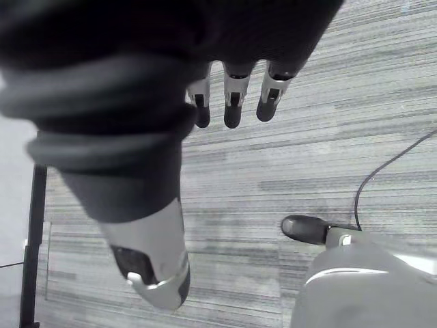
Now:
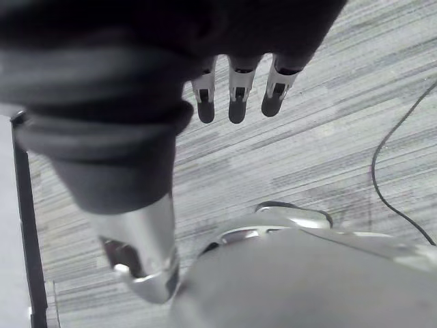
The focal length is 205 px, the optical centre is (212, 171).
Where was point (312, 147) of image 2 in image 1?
[304, 161]
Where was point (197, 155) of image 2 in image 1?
[199, 142]
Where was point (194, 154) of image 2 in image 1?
[197, 141]
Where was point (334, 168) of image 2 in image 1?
[318, 185]
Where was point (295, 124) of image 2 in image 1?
[296, 135]
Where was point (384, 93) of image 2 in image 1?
[387, 126]
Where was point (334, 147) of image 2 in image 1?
[324, 166]
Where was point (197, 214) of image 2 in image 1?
[185, 196]
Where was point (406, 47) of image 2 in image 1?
[425, 85]
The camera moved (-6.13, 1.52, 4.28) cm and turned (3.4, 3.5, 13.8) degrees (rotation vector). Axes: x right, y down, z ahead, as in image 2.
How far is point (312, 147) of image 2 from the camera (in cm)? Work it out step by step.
Same point in image 1: (304, 161)
Lens distortion: small
Corrected for the turn = (304, 161) rotated by (-3.4, -3.5, -13.8) degrees = (286, 154)
Disparity in x = 286 - 312 = -26 px
Pixels from centre = 286 - 212 = 74 px
Depth = (focal length × move right - pixels from centre × move ahead) / disparity = (205 × (-6.13) - 74 × 4.28) / (-26) = (-1256.65 - 316.72) / (-26) = -1573.37 / (-26) = 60.5 cm
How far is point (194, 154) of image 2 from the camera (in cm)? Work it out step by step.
Same point in image 1: (197, 141)
Lens distortion: small
Corrected for the turn = (197, 141) rotated by (-3.4, -3.5, -13.8) degrees = (179, 159)
Disparity in x = 179 - 194 = -15 px
Pixels from centre = 179 - 212 = -33 px
Depth = (focal length × move right - pixels from centre × move ahead) / disparity = (205 × (-6.13) - (-33) × 4.28) / (-15) = (-1256.65 - (-141.24)) / (-15) = -1115.41 / (-15) = 74.4 cm
